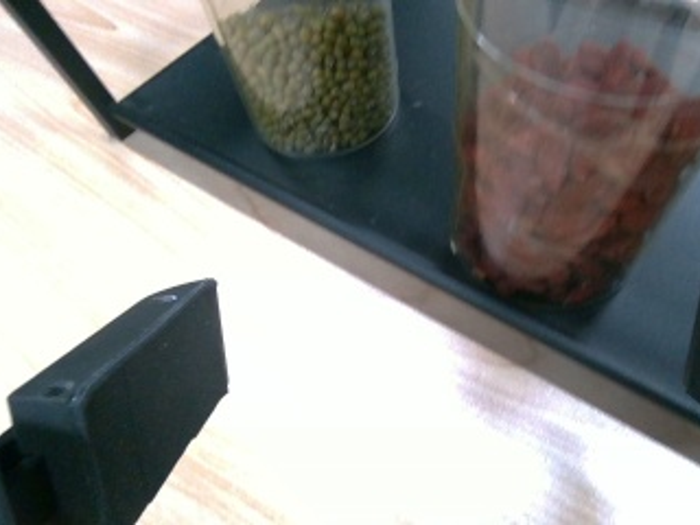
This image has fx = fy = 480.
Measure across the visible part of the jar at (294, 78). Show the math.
Actual span ~ 6.0 cm
Endpoints: (235, 78), (397, 78)
Span in pixels = 397 - 235 = 162 px
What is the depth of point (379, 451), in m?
0.14
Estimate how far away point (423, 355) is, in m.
0.16
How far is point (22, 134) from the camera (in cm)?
23.3
